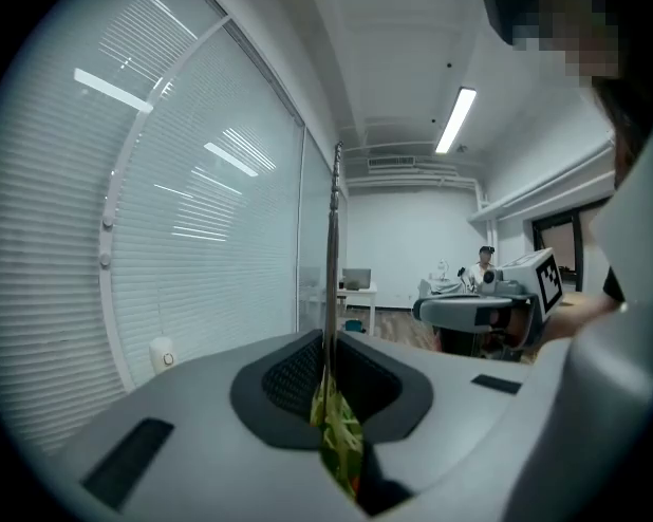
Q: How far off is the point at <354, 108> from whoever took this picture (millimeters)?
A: Roughly 1814 mm
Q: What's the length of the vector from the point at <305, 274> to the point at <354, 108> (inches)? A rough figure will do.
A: Roughly 100 in
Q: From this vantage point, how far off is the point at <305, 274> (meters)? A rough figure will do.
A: Roughly 1.39 m
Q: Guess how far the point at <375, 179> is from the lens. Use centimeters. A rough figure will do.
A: Roughly 297 cm
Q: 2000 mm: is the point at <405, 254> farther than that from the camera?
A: Yes
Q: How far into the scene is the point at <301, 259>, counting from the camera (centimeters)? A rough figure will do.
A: Roughly 130 cm
